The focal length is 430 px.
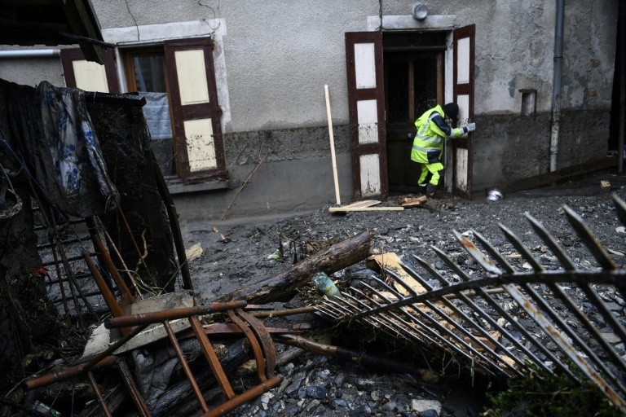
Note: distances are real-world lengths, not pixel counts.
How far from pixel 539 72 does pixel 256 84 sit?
199 inches

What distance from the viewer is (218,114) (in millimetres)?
6617

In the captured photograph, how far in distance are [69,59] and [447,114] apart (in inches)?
229

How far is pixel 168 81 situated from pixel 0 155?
13.1 ft

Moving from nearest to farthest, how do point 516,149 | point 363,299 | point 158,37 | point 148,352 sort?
point 148,352 → point 363,299 → point 158,37 → point 516,149

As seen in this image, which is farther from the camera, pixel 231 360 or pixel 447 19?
pixel 447 19

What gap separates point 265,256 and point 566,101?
6510mm

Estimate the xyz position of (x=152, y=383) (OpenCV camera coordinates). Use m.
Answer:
(-0.94, 1.03, 2.52)

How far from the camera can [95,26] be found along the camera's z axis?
3195mm

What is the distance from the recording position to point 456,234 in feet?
4.88

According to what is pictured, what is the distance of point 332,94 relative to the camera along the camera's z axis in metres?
6.93

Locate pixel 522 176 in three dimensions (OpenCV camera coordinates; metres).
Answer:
(3.92, -0.60, 8.02)

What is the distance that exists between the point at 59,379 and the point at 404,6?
6.77m

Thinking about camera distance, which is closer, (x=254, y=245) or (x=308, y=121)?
(x=254, y=245)

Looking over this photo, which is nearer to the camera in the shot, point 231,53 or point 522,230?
point 522,230

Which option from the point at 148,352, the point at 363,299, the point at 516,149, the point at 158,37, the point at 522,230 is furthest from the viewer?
the point at 516,149

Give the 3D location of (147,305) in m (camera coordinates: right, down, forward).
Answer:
(-1.15, 0.67, 2.97)

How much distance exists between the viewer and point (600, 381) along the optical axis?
1336mm

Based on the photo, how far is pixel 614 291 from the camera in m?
3.54

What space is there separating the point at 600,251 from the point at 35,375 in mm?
3167

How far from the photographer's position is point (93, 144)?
300 cm

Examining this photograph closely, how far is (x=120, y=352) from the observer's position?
2482 mm

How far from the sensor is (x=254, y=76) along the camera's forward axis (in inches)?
262
